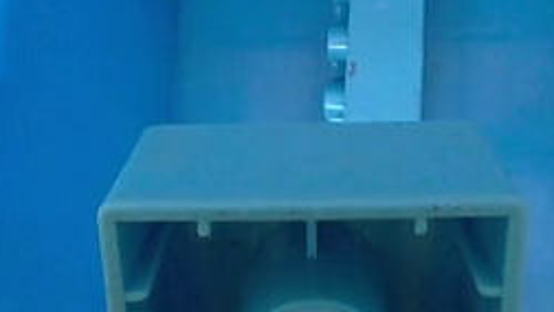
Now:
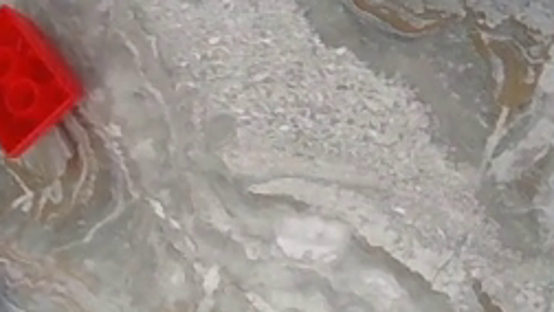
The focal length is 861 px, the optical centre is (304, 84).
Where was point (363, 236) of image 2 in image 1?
out of view
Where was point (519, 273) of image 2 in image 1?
out of view
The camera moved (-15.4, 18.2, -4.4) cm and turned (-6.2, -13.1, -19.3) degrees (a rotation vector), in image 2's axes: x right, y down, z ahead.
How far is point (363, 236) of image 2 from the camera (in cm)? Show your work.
In image 1: out of view, so can't triangulate
Estimated depth: about 28.2 cm
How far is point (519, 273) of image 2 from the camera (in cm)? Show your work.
In image 1: out of view, so can't triangulate
Estimated depth: about 26.8 cm
